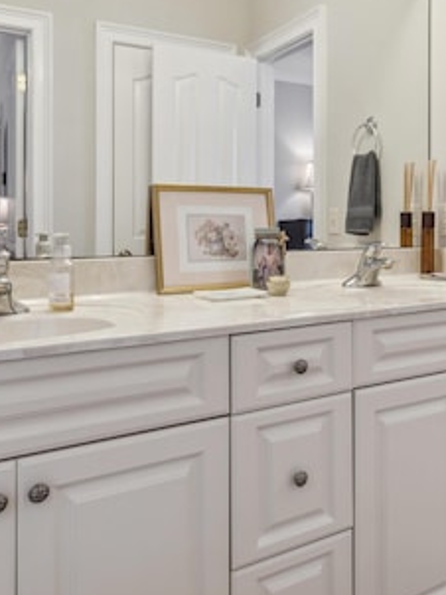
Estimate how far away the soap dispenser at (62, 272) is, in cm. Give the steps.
Endpoints: (61, 233), (61, 311)
Physical size ≈ 18.8 cm
Size in the image = 311 - 233 = 78 px
Focal length ≈ 600 px
Distance = focal length × physical size / size in the image = 600 × 18.8 / 78 = 144.6 cm
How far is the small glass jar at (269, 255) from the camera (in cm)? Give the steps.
Endpoints: (267, 228), (266, 289)
Physical size ≈ 18.2 cm
Size in the image = √((267 - 266)² + (289 - 228)²) = 61 px
Distance = focal length × physical size / size in the image = 600 × 18.2 / 61 = 179.0 cm
